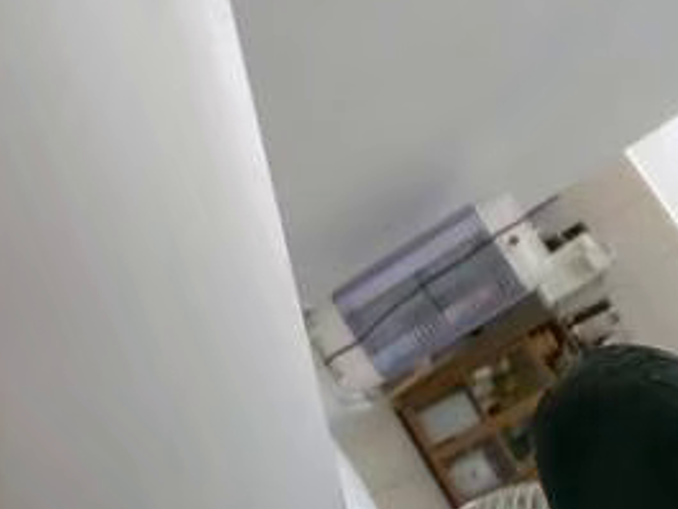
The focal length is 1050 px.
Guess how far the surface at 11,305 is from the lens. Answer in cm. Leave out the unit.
5.9
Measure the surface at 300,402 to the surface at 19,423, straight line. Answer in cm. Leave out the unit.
2.2
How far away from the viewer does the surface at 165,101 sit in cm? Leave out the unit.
6.5
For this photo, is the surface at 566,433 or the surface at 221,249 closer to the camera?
surface at 221,249
